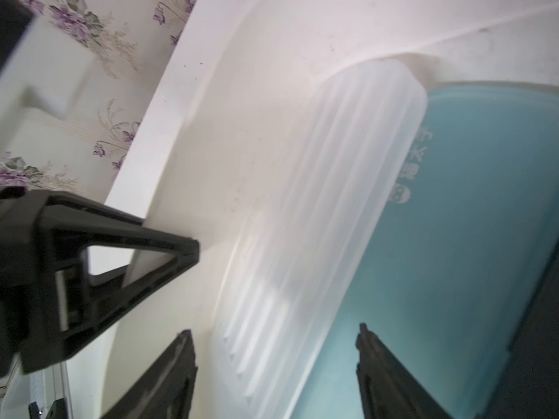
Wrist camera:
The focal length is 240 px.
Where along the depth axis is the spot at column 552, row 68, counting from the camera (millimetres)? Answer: Depth: 103 millimetres.
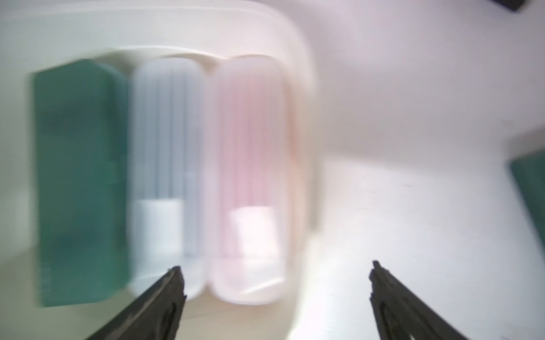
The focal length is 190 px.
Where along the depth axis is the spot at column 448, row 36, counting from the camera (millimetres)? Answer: Depth: 211 millimetres.
